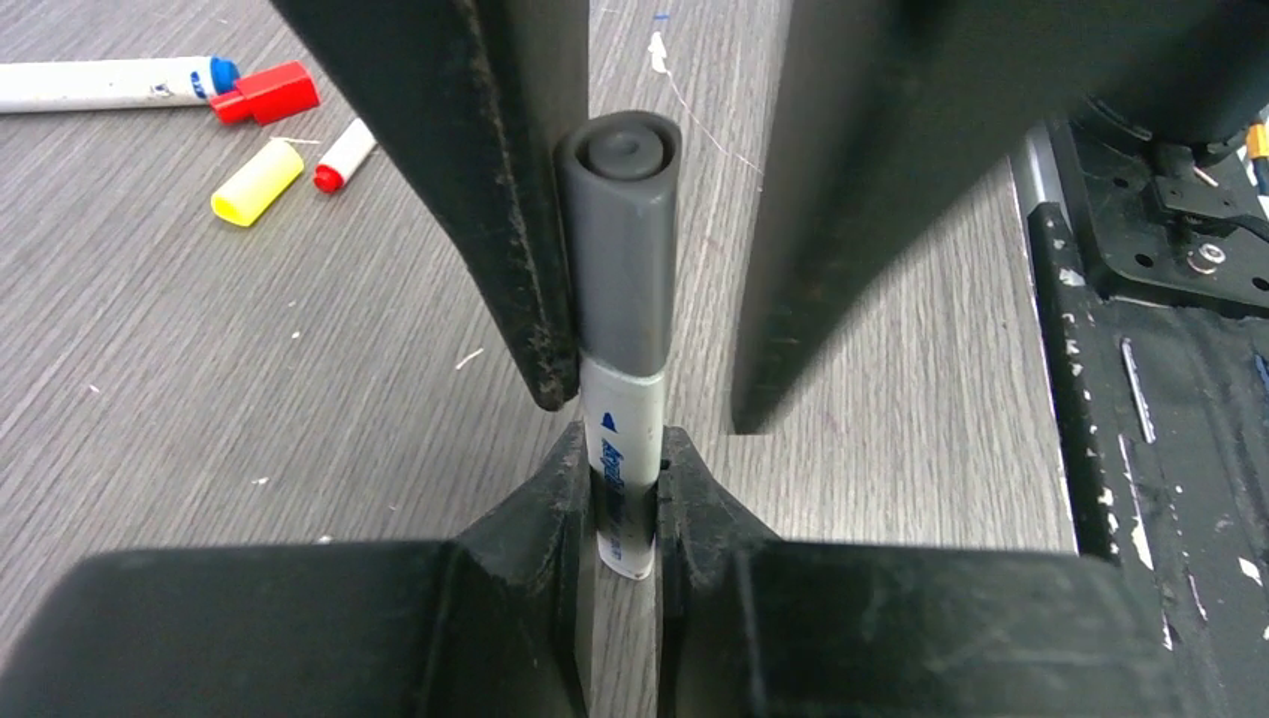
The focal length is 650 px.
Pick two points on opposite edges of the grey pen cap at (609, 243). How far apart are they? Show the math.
Real size ≈ 1.1 cm
Endpoints: (567, 243), (675, 243)
Apparent size = 675 − 567 = 108 px
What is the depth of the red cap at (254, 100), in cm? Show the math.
Real size ≈ 3.4 cm
Endpoints: (217, 114), (312, 79)
Apparent size = √((312 − 217)² + (114 − 79)²) = 101 px
Distance = focal length × real size / apparent size = 650 × 3.4 / 101 = 21.9 cm
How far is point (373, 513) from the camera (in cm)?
16.0
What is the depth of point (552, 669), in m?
0.06
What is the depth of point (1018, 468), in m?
0.18
